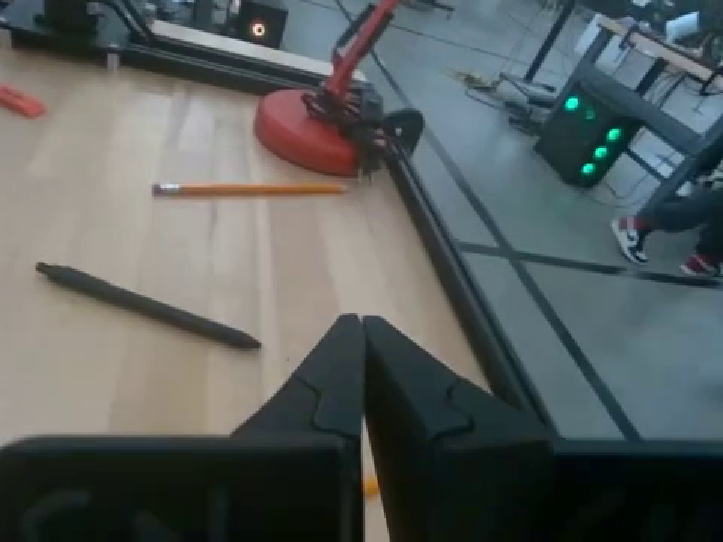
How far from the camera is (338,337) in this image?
92mm

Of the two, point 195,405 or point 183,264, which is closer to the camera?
point 195,405

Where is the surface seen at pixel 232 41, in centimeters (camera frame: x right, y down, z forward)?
(-18.3, -32.5, 67.2)

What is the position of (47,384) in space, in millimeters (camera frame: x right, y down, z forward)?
(-161, 58, 234)

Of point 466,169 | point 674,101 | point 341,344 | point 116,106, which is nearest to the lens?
point 341,344

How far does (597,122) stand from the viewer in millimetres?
3152

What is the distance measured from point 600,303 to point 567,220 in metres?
0.714

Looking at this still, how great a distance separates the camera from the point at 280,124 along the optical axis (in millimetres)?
490

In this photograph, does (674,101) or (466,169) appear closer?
(466,169)

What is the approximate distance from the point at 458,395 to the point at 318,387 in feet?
0.066

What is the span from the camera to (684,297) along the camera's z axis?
258.6cm

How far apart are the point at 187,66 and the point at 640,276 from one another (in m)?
2.616

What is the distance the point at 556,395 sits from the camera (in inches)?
66.35

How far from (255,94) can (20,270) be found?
1.263 feet

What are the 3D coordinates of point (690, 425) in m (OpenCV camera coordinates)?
(1.145, 0.541, 1.819)

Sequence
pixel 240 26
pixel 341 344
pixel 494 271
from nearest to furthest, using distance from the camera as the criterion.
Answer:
pixel 341 344, pixel 494 271, pixel 240 26

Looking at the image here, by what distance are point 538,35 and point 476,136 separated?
6.440 feet

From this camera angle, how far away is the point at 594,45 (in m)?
3.449

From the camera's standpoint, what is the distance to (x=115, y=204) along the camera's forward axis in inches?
13.88

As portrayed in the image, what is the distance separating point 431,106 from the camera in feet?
11.703

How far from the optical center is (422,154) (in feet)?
9.379

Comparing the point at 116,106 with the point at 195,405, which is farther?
the point at 116,106

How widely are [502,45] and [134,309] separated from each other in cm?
526.4
